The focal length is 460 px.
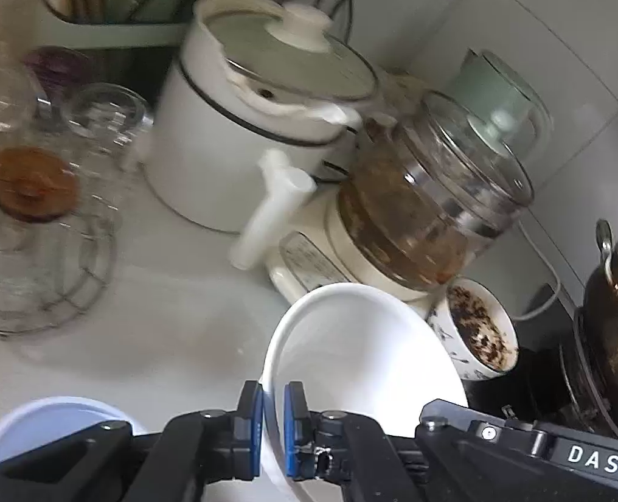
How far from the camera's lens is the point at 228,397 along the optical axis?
1.142 ft

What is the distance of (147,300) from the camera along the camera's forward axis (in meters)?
0.362

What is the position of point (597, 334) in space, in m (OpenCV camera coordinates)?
(0.396, 0.104, 0.524)

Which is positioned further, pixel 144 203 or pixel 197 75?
pixel 144 203

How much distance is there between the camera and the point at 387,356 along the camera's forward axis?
0.216 metres

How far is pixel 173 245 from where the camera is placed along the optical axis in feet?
1.347

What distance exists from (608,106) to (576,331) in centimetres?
47.0

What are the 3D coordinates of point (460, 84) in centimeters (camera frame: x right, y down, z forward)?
(25.6, -28.0, 69.9)

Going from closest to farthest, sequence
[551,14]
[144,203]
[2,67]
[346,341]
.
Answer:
[346,341] → [2,67] → [144,203] → [551,14]

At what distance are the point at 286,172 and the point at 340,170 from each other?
27.2 centimetres

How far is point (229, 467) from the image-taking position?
9.8 cm

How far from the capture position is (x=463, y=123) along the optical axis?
38.8 centimetres

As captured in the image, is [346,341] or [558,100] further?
[558,100]

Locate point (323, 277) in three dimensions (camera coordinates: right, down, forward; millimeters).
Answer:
(14, 25, 437)

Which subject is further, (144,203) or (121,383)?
(144,203)

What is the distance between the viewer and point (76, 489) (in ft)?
0.199

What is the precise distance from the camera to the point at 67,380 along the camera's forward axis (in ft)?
0.934

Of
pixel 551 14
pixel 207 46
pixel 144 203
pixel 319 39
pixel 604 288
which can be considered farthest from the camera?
pixel 551 14

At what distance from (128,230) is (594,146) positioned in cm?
84.2

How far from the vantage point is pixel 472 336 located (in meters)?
0.540

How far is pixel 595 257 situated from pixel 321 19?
0.765m

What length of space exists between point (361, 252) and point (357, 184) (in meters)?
0.067

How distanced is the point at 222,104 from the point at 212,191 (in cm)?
8.9
